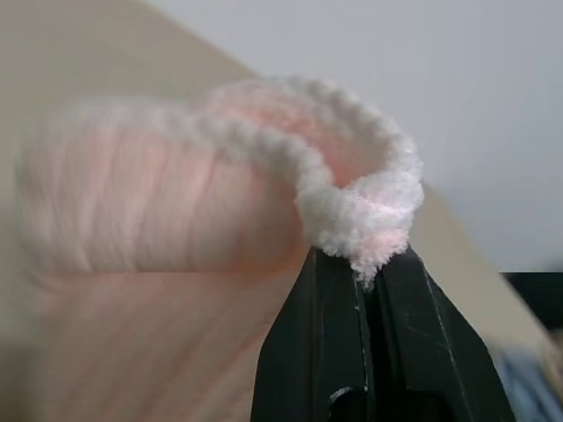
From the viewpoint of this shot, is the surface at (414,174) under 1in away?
No.

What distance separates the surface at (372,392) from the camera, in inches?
2.4in.

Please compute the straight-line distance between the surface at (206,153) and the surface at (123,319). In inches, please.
2.1in.

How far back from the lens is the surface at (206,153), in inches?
4.9in.

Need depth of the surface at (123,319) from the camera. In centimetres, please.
13.3cm.

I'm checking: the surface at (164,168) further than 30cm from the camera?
No.

